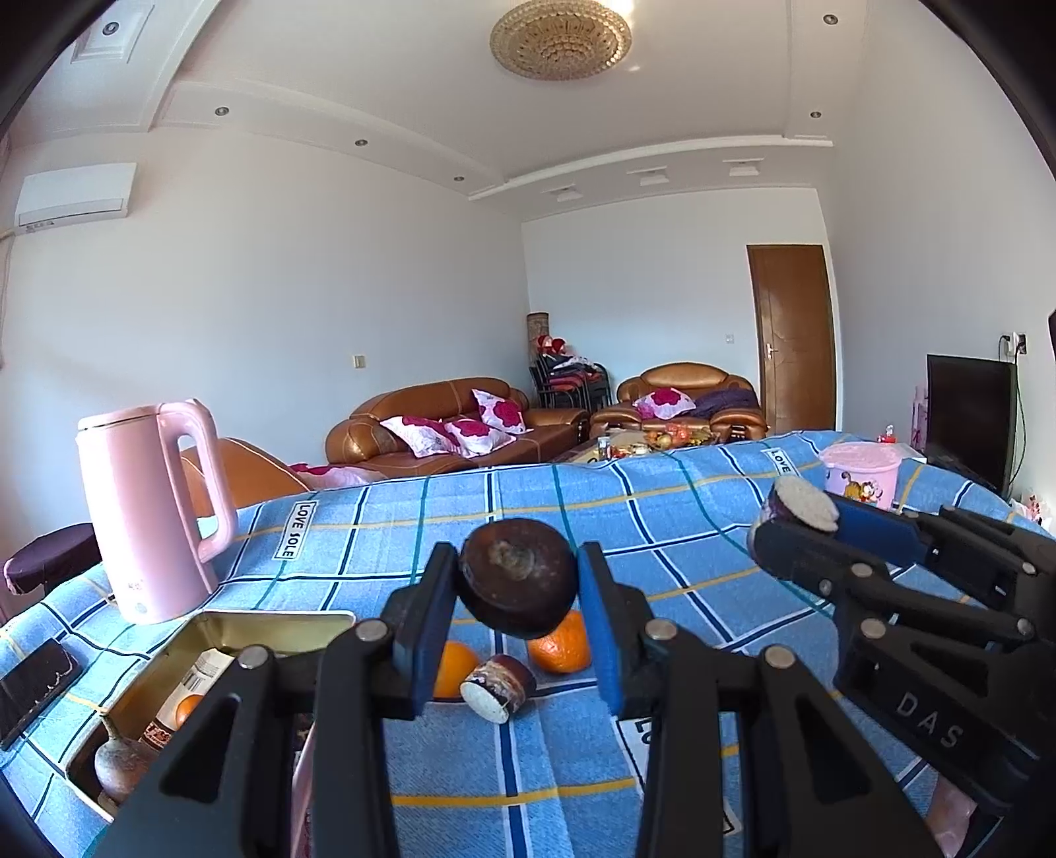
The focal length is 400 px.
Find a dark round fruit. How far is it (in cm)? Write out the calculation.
Position in the image: (519, 582)
Edge pixels: (460, 559), (576, 592)
Span in the image = √((576 - 460)² + (592 - 559)²) = 121 px
True span ≈ 3.4 cm
Distance = focal length · true span / span in the image = 400 · 3.4 / 121 = 11.2 cm
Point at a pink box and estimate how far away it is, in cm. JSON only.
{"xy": [863, 468], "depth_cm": 28.7}
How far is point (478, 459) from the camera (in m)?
2.468
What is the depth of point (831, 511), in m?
0.120
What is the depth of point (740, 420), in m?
2.930
